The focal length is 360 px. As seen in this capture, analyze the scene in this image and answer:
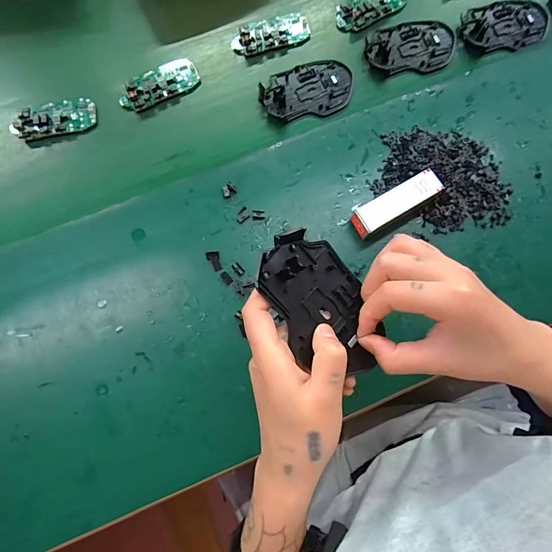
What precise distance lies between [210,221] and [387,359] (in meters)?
0.237

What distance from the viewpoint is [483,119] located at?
0.418m

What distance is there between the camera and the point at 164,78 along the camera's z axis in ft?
1.425

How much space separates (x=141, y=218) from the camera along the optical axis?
0.394 m

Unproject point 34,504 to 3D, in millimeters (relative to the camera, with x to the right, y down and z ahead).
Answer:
(-227, 216, 339)

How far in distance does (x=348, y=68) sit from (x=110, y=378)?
0.444m

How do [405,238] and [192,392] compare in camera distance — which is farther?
[192,392]

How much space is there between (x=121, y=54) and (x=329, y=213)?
1.112 ft

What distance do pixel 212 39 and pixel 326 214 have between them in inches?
10.92

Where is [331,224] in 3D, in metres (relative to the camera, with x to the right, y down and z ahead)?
(0.061, -0.056, 0.392)

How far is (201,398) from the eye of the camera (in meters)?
0.351

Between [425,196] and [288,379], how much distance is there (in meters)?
0.249

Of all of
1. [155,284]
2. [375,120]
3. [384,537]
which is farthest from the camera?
[375,120]

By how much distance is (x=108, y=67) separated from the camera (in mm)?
453

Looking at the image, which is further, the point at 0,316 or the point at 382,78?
the point at 382,78

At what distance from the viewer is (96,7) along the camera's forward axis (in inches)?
18.94

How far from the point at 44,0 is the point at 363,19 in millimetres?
431

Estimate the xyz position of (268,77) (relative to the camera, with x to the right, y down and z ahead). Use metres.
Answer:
(-0.009, -0.240, 0.436)

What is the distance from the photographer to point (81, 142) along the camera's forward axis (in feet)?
1.404

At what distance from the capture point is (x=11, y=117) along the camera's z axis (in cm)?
43.2

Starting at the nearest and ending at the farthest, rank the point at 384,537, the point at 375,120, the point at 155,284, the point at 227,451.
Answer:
the point at 384,537 → the point at 227,451 → the point at 155,284 → the point at 375,120

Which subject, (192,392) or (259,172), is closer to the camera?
(192,392)

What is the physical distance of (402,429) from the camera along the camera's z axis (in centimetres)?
40.9
